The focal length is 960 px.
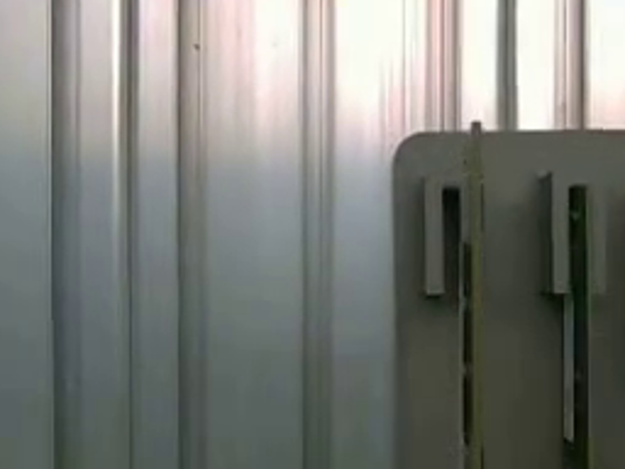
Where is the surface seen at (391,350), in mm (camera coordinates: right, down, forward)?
(25, 36, 298)

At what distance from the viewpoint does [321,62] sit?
310mm

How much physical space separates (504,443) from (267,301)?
0.281 ft

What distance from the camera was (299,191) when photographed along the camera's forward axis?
12.03 inches

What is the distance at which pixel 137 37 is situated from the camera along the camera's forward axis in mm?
313

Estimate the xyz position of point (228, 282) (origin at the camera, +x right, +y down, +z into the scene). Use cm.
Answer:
(-2.6, 1.5, 30.6)

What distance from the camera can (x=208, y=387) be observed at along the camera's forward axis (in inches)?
12.02

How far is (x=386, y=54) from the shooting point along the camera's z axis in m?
0.30

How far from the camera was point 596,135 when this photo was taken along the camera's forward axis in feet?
0.95

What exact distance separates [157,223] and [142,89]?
4.3 cm

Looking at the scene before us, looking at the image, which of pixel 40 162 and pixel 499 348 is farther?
pixel 40 162

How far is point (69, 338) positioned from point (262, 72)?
0.10 m

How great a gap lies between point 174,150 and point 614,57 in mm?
141

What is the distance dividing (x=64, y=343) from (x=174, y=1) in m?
0.11

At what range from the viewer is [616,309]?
285 mm

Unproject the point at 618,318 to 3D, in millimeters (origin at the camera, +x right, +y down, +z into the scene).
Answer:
(93, 26, 285)

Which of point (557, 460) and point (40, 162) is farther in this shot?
point (40, 162)

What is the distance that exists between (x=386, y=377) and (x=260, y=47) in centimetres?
11.1

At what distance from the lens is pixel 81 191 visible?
0.31 metres

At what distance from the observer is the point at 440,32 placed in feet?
1.00
